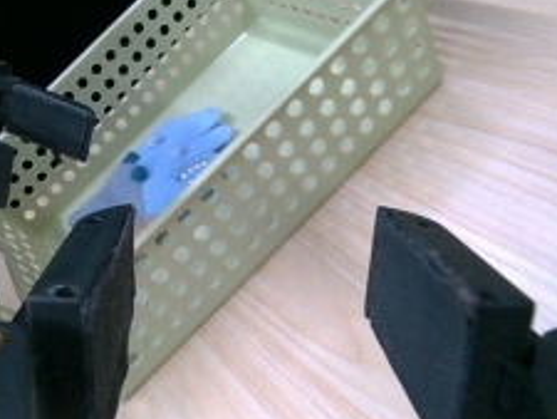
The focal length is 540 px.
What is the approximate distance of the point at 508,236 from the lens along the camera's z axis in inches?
10.28

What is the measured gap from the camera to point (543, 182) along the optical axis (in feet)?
0.883

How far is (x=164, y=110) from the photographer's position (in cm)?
44.3

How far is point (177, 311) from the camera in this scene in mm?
284

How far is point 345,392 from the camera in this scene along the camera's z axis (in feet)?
0.821

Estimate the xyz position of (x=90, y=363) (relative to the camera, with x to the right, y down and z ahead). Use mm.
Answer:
(-25, 20, 69)

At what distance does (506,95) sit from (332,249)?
0.123 m

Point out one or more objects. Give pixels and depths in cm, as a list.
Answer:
- blue glove (172,162): 36.5 cm
- basket (318,68): 25.6 cm

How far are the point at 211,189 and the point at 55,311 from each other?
0.196m

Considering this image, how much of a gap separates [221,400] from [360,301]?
86 millimetres

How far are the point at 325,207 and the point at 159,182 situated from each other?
11.6 cm

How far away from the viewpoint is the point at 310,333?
10.82 inches

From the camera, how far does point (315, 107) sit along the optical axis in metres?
0.274

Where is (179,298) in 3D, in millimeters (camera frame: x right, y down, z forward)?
(-53, 47, 281)

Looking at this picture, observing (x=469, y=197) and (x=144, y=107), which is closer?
(x=469, y=197)

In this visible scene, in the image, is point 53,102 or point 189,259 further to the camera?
point 189,259

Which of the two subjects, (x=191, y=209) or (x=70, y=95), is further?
(x=70, y=95)

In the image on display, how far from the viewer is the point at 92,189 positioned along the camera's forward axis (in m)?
0.428
